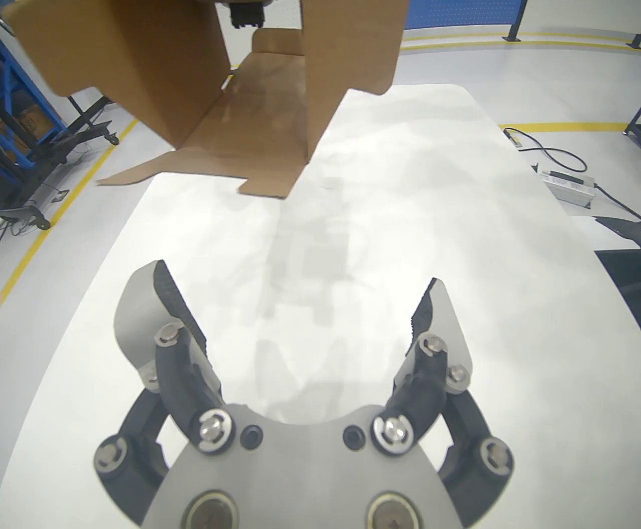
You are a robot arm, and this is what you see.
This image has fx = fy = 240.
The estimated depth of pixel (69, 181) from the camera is 177.8 cm.
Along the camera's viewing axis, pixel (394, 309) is 23.0 cm out.
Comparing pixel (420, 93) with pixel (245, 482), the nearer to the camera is pixel (245, 482).
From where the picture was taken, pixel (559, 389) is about 17.4 cm away.
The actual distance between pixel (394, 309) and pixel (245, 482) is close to 20.6 cm.
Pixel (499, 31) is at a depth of 216.9 cm.
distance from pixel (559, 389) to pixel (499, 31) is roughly 368.1 cm
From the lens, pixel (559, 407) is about 16.7 cm away.
